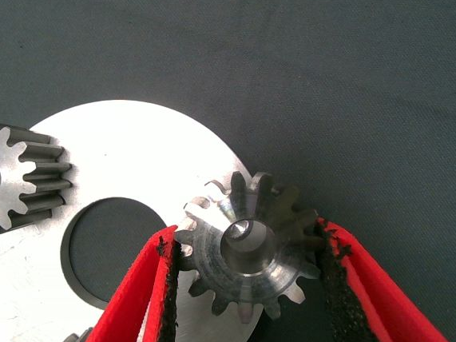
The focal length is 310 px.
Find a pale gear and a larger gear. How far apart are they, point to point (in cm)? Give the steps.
Pale gear: pixel (5, 180), depth ≈ 11.2 cm
Larger gear: pixel (249, 255), depth ≈ 8.9 cm
Difference across the image ≈ 9.0 cm
Depth difference = 11.2 - 8.9 = 2.3 cm
Distance = √(difference across the image² + depth difference²) = √(9.0² + 2.3²) = 9.3 cm
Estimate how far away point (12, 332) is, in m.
0.136
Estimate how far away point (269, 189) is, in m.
0.087
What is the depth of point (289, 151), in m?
0.147
